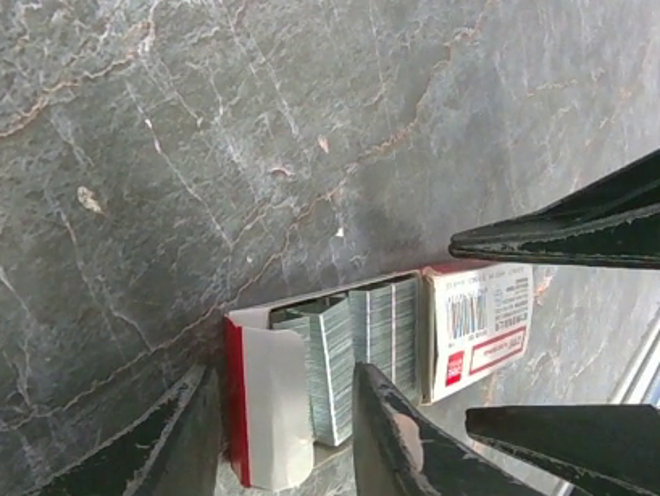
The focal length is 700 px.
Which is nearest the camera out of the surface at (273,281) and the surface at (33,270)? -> the surface at (33,270)
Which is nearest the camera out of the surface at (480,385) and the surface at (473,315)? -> the surface at (473,315)
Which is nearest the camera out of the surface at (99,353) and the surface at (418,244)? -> the surface at (99,353)
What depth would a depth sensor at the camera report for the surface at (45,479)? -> 11.9 centimetres
